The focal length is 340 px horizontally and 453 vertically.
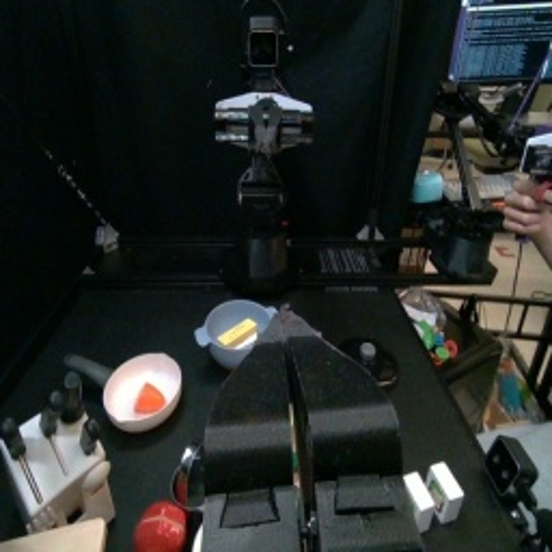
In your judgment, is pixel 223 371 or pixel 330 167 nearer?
pixel 223 371

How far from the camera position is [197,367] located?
59.7 cm

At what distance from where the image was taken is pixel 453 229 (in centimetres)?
71.2

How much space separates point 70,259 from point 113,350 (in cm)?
26.2

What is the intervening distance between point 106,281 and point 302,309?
0.462 m

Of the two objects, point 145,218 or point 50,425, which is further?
point 145,218

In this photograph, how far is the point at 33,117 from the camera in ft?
2.166

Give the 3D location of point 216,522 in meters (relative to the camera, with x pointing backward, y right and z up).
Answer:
(-0.067, -0.011, -0.037)

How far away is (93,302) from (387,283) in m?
0.669

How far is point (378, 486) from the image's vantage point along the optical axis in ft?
0.231

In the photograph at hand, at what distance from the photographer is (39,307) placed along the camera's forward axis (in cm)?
67.3

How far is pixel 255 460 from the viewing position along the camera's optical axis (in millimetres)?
70

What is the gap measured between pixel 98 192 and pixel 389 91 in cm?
77.0

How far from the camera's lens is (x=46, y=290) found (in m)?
0.692

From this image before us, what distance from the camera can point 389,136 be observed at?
849 millimetres

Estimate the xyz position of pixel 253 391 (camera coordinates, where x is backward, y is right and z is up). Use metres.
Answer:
(-0.087, -0.004, -0.022)

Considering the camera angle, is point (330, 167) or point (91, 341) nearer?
point (91, 341)

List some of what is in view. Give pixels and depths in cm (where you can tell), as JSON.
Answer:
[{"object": "knife block", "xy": [57, 464], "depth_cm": 35.3}, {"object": "blue bowl", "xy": [233, 356]}, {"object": "apple", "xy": [160, 527], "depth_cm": 36.0}]
